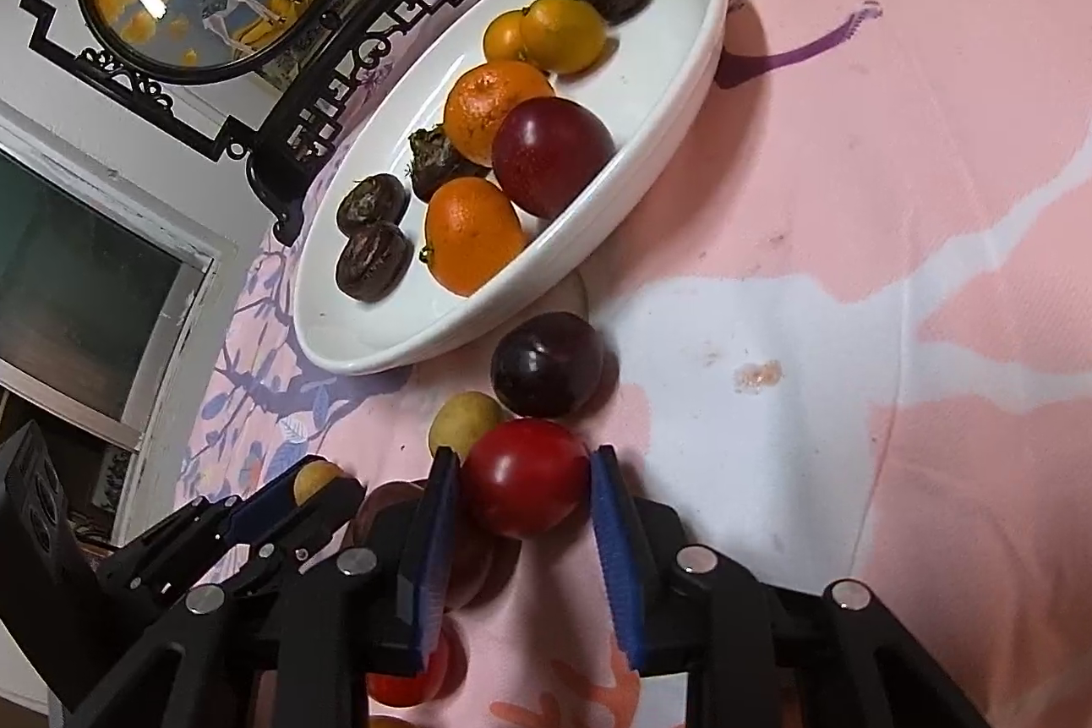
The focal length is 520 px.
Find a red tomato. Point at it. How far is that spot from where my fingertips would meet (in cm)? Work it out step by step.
Where the fingertips would meet: at (533, 475), depth ≈ 12.9 cm
Red tomato: at (526, 488), depth ≈ 11.3 cm
Ahead = object depth - fingertip depth = 11.3 - 12.9 = -1.6 cm
Right of the fingertips ≈ -0.2 cm
Down from the fingertips ≈ -0.1 cm
Distance = sqrt(ahead^2 + right^2 + down^2) = sqrt((-1.6)^2 + (-0.2)^2 + (-0.1)^2) = 1.6 cm
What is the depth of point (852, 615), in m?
0.060
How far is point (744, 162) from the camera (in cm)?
13.7
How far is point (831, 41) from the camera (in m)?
0.127
